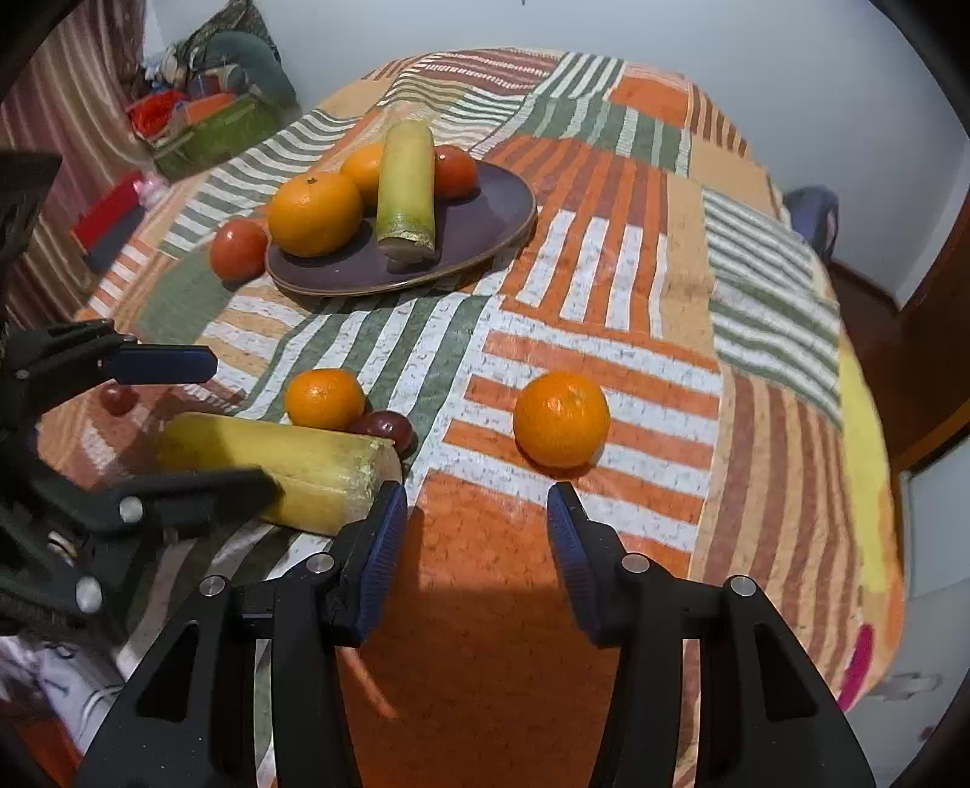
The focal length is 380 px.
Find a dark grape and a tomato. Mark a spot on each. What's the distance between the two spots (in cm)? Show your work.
Dark grape: pixel (388, 428), depth ≈ 14.3 cm
Tomato: pixel (456, 171), depth ≈ 23.7 cm
Difference in the image plane ≈ 17.9 cm
Depth difference = 23.7 - 14.3 = 9.4 cm
Distance = √(difference in the image plane² + depth difference²) = √(17.9² + 9.4²) = 20.2 cm
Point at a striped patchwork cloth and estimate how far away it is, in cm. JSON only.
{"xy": [607, 303], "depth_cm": 19.5}
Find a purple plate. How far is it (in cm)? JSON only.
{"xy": [485, 207], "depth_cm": 24.3}
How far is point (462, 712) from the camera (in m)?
0.085
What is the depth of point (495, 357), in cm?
17.0
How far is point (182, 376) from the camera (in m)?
0.135
